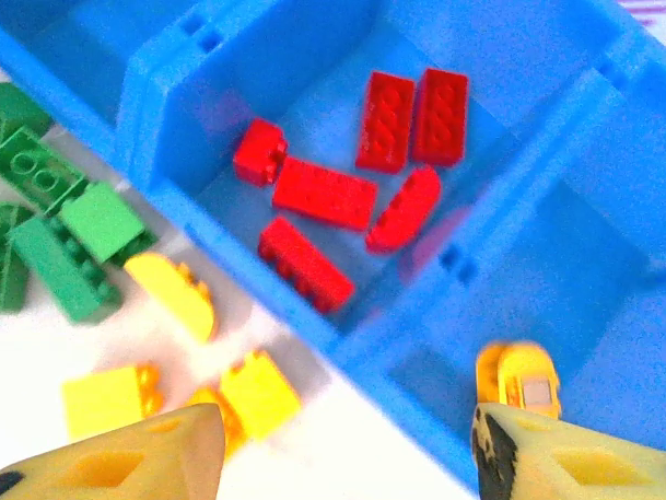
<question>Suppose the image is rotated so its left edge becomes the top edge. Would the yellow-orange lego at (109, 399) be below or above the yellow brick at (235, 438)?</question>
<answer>Above.</answer>
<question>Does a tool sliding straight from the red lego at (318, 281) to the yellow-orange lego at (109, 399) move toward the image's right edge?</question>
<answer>No.</answer>
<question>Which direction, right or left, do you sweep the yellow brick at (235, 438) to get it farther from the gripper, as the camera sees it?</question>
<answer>Left.</answer>
